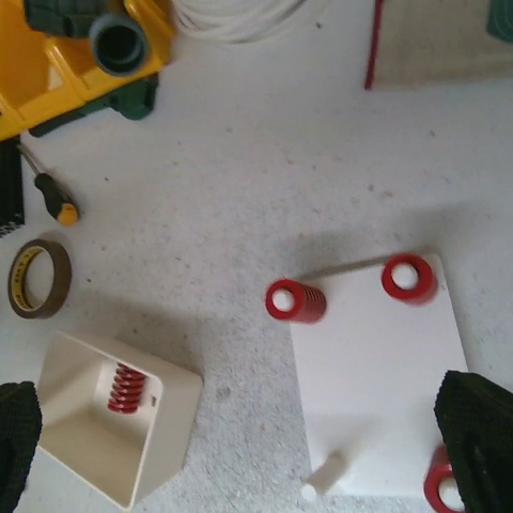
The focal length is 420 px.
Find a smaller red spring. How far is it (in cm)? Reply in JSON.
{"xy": [128, 382], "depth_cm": 39.3}
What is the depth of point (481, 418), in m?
0.08
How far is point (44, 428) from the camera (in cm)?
39.4
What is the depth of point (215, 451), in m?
0.37
